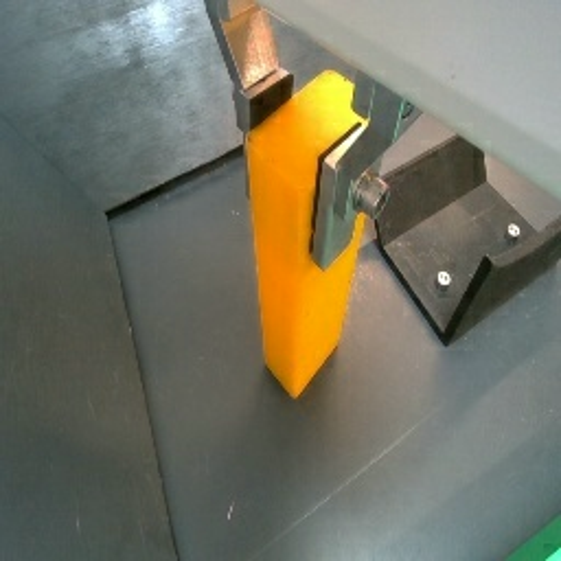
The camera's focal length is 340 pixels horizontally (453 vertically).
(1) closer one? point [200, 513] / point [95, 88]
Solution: point [200, 513]
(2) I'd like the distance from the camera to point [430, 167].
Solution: 29.0 centimetres
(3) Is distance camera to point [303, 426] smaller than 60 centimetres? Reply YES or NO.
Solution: YES
